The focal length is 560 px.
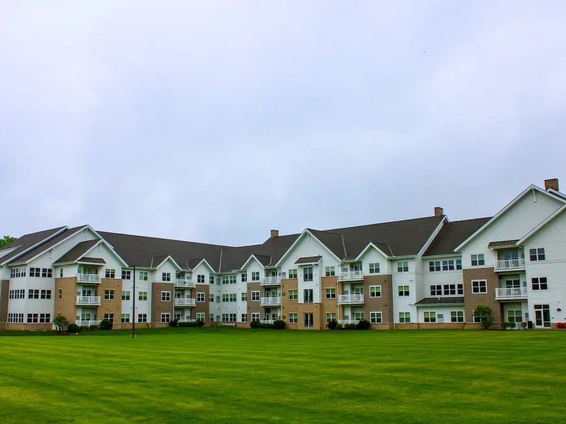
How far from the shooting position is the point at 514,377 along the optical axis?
1618 cm

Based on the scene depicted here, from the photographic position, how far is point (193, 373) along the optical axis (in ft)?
58.7

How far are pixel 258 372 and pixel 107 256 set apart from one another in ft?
182

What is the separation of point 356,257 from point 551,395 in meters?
48.6

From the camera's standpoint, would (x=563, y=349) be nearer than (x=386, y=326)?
Yes

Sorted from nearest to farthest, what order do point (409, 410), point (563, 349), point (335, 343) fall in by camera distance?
point (409, 410) < point (563, 349) < point (335, 343)

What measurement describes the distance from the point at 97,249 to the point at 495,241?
4545 centimetres

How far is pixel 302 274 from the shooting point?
66.9 meters

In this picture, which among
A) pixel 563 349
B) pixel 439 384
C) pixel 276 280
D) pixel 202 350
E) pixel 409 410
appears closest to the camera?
pixel 409 410

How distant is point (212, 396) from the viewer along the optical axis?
554 inches

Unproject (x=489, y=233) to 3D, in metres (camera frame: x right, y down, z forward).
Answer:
(19.82, 2.12, 53.36)

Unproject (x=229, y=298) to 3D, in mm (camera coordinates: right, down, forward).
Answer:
(-7533, 12258, 79020)

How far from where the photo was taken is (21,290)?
65511 millimetres

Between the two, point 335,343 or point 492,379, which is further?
point 335,343

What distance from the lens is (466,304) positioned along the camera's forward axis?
176ft

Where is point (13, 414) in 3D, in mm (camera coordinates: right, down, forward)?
(-5841, 4396, 12147)

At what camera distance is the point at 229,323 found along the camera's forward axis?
7827 centimetres

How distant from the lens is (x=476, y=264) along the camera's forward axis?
5393 cm

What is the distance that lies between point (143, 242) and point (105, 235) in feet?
18.0

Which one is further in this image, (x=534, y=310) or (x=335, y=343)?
(x=534, y=310)

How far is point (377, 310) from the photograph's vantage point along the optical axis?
6018 centimetres

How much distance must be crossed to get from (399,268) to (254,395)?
156 feet

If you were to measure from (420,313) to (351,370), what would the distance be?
41531mm
